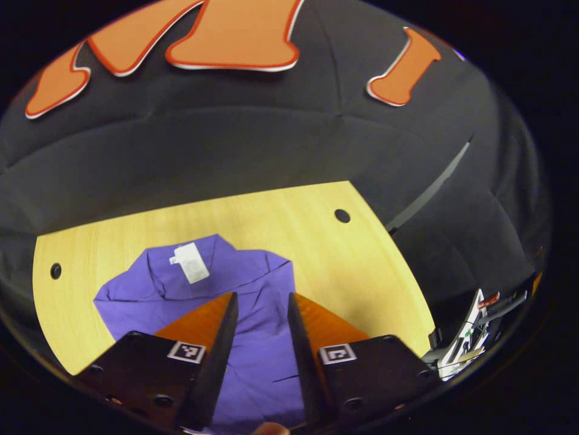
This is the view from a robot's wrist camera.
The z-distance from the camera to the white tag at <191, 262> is 14.9 inches.
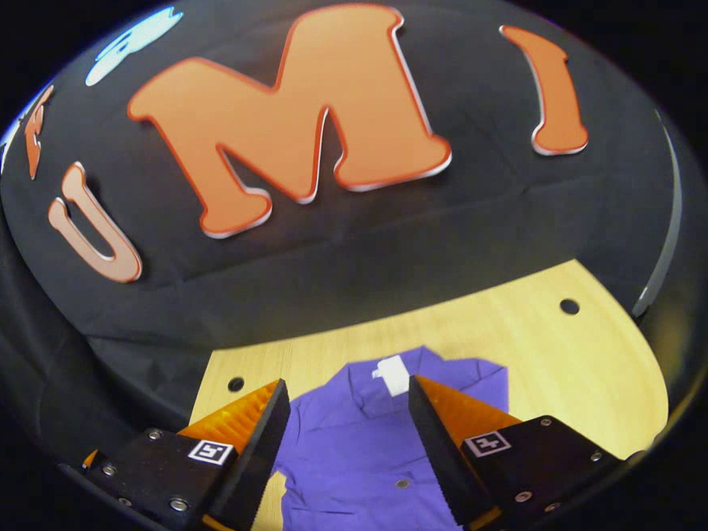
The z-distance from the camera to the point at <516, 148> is 11.0 inches.
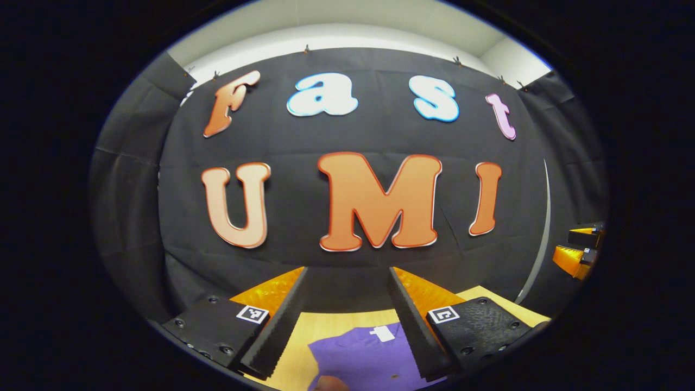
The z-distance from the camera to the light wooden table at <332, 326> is 20.9 inches.
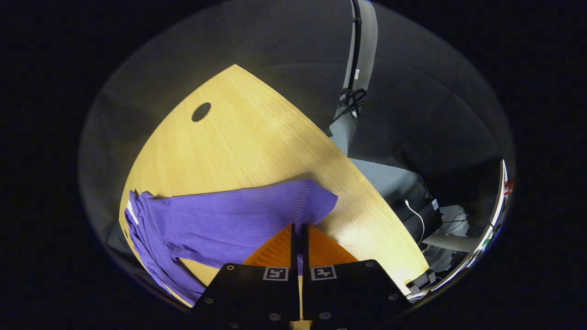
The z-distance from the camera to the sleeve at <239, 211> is 6.4 inches.
